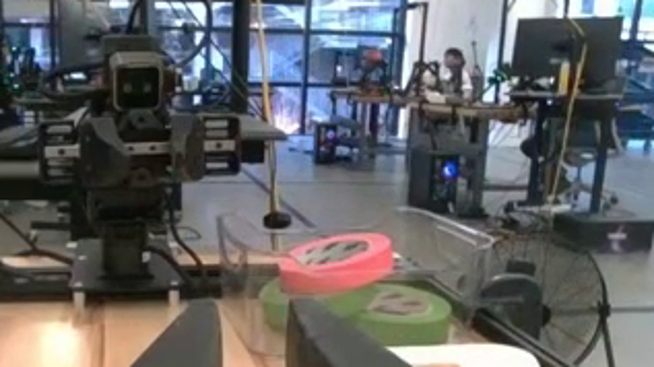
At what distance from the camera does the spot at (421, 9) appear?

5.494 meters

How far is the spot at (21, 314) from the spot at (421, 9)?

5.153 meters

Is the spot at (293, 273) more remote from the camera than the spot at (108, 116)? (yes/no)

yes

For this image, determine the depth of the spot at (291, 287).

0.679 meters

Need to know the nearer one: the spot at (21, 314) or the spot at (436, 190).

the spot at (21, 314)

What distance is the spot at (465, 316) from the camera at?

0.733 meters

